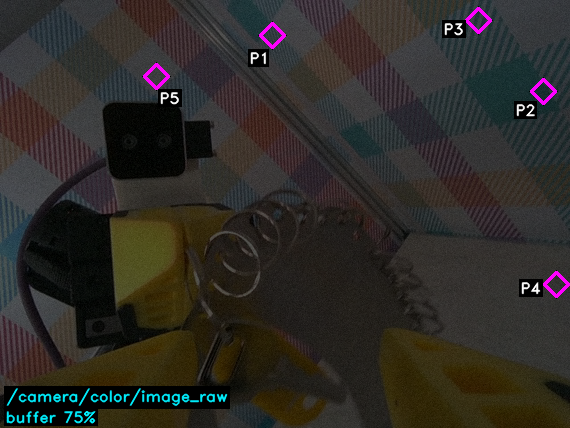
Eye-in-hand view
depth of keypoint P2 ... 0.429 m
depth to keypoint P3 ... 0.413 m
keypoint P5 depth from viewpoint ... 0.761 m
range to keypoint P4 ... 0.549 m
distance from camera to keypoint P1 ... 0.694 m
